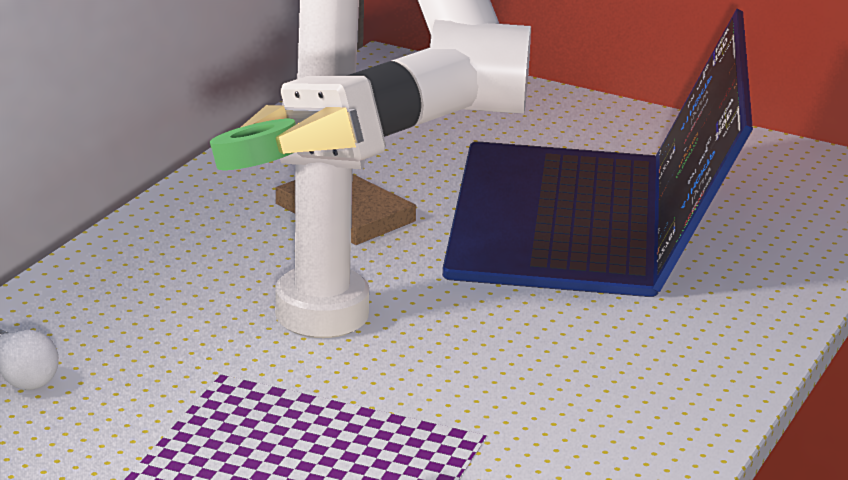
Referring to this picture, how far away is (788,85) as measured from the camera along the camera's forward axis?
2.269 m

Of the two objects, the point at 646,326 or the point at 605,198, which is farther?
the point at 605,198

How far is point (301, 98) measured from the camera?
1.450 meters

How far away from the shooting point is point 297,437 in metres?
1.694

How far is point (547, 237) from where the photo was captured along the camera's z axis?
79.21 inches

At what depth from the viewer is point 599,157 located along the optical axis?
218.8 cm

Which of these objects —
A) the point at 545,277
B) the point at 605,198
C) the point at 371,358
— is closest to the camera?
the point at 371,358

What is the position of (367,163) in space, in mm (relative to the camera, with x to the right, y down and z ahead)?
(-61, -82, 2182)

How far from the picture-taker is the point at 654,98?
235.3 centimetres

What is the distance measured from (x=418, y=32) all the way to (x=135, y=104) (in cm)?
41.3

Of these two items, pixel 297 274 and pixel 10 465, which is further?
pixel 297 274

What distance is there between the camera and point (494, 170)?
214.9 cm

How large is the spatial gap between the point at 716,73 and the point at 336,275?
0.488 meters

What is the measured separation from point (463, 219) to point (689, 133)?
9.82 inches

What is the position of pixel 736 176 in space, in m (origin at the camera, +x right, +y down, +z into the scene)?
(0.337, -0.068, 2.186)

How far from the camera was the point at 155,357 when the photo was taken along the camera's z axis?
71.00 inches

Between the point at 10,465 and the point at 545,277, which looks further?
the point at 545,277

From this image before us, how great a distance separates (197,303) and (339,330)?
0.482ft

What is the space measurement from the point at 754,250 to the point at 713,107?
15.0cm

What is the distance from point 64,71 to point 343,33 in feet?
1.452

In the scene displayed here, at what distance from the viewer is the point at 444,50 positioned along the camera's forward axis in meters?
1.483

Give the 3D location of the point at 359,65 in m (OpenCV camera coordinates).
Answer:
(-0.077, -0.209, 2.428)

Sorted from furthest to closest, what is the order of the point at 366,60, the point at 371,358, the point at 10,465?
the point at 366,60, the point at 371,358, the point at 10,465
